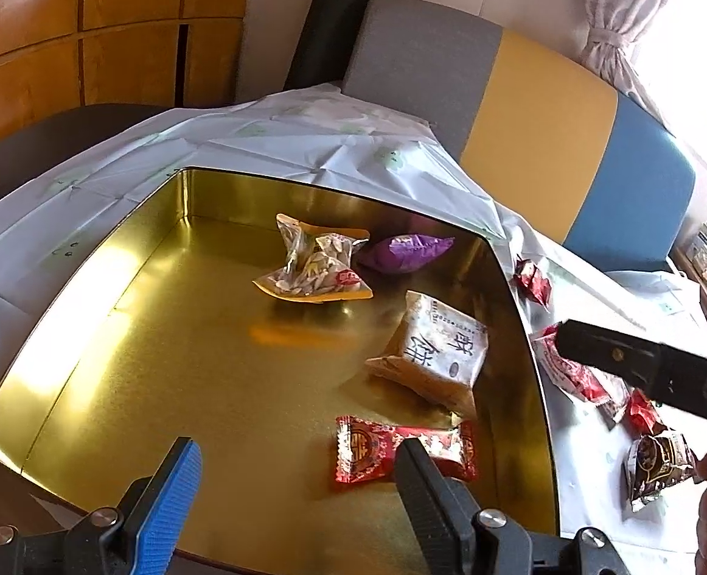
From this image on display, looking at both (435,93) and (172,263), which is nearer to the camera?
(172,263)

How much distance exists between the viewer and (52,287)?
219mm

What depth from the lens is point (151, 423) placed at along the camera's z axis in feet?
0.560

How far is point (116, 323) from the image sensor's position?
0.211 m

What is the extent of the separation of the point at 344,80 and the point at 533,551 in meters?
1.117

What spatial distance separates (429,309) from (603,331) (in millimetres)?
128

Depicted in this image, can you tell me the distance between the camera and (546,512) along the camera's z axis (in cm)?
14.2

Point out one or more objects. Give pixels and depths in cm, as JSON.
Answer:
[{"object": "red pack", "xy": [372, 451], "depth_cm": 17.5}, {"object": "gold tin", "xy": [74, 368], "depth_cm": 17.7}, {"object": "brown packet", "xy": [433, 353], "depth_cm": 21.9}]

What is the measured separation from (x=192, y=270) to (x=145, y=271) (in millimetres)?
37

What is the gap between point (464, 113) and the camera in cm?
91.5

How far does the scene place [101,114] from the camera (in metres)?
0.532

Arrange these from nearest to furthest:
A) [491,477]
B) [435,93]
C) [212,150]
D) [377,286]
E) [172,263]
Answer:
[491,477] → [172,263] → [377,286] → [212,150] → [435,93]

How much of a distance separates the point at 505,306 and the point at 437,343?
71 mm

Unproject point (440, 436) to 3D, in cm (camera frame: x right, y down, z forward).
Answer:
(4.9, 7.8, 18.8)

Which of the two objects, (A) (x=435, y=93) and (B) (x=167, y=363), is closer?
(B) (x=167, y=363)

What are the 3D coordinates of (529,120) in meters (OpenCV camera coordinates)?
(0.489, -0.466, 0.873)

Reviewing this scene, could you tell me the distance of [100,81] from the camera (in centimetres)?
66.2

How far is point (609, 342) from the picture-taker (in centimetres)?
13.2
